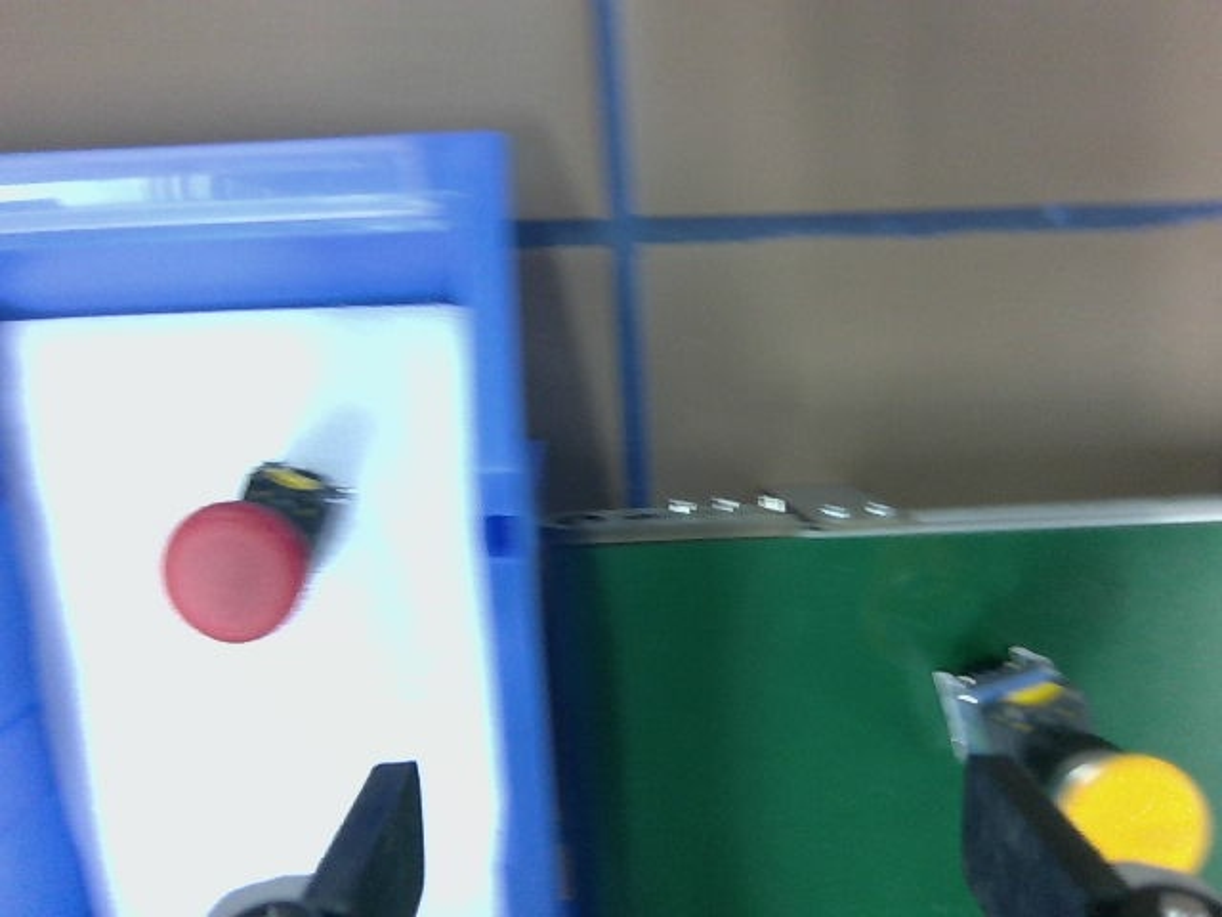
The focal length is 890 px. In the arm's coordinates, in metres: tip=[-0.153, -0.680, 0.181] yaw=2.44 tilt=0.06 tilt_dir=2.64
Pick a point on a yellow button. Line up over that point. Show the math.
Yellow button: at (1142, 812)
Spot straight below the gripper: (636, 608)
Offset right in the picture ≈ 0.129 m
Offset up in the picture ≈ -0.046 m
Picture right, in the arm's axes = (cos(yaw), sin(yaw)) = (cos(2.44), sin(2.44)) = (-0.764, 0.645)
Picture up, in the arm's axes = (-sin(yaw), cos(yaw)) = (-0.645, -0.764)
Move = offset right × picture right + offset up × picture up = 0.129 × (-0.764, 0.645) + (-0.046) × (-0.645, -0.764) = (-0.069, 0.118) m
Target = tip + move = (-0.153, -0.680) + (-0.069, 0.118) = (-0.222, -0.562) m
Length of the move = √((-0.069)² + 0.118²) = 0.137 m
Lined up before moving (within 0.02 m)? 0.137 ≥ 0.02, so no
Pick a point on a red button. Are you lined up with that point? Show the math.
Red button: at (235, 554)
Spot straight below the gripper: (636, 608)
Offset right in the picture ≈ -0.108 m
Offset up in the picture ≈ 0.028 m
Picture right, in the arm's axes = (cos(yaw), sin(yaw)) = (cos(2.44), sin(2.44)) = (-0.764, 0.645)
Picture up, in the arm's axes = (-sin(yaw), cos(yaw)) = (-0.645, -0.764)
Move = offset right × picture right + offset up × picture up = -0.108 × (-0.764, 0.645) + 0.028 × (-0.645, -0.764) = (0.064, -0.091) m
Target = tip + move = (-0.153, -0.680) + (0.064, -0.091) = (-0.089, -0.771) m
Length of the move = √(0.064² + (-0.091)²) = 0.111 m
Lined up (within 0.02 m)? 0.111 ≥ 0.02, so no
